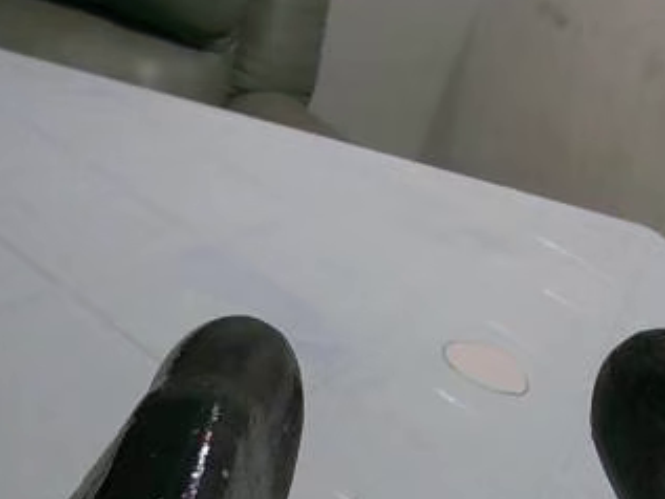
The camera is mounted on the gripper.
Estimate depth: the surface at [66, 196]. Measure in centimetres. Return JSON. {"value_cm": 48.4}
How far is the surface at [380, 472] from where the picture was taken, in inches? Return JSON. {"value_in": 13.1}
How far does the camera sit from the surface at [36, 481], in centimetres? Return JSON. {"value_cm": 26.9}
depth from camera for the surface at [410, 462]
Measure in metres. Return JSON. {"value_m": 0.346}
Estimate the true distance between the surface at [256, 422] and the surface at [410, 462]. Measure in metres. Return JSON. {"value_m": 0.281}
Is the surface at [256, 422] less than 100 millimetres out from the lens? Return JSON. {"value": true}
